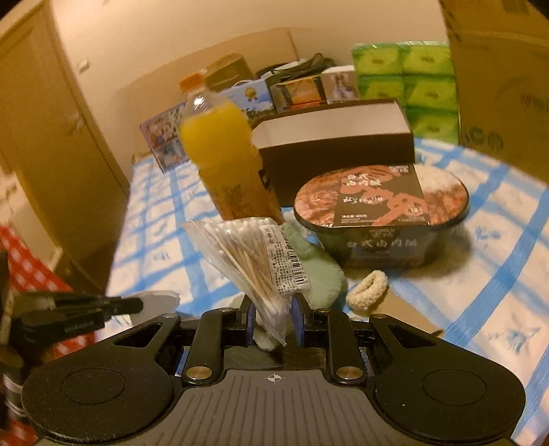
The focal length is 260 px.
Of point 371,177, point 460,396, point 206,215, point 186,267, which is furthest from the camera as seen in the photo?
point 206,215

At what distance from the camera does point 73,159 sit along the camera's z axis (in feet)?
4.45

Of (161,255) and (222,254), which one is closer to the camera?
(222,254)

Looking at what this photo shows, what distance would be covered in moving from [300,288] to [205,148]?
217 mm

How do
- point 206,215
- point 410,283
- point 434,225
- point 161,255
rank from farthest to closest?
point 206,215
point 161,255
point 410,283
point 434,225

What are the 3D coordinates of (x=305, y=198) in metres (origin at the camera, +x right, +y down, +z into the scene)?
(0.037, -0.045, 0.305)

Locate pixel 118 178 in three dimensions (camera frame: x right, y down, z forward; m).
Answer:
(-1.133, -0.423, 1.575)

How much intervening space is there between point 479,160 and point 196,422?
1.925ft

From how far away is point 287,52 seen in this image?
61.75 inches

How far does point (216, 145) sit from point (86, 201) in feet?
6.09

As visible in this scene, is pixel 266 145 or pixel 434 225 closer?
pixel 434 225

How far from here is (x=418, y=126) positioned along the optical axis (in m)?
0.51

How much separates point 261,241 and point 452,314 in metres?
0.22

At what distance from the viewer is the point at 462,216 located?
21.0 cm

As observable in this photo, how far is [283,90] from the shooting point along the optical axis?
0.78 metres

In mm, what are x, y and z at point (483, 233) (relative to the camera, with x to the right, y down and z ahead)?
(288, -4, 268)

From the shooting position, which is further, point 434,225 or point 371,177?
point 371,177

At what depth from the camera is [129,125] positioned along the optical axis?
1.43 m

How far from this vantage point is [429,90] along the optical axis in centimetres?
43.2

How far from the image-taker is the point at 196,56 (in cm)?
134.8

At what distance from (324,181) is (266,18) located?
6.209 feet

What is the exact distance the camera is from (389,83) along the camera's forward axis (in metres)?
0.49

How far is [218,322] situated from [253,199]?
0.25 meters
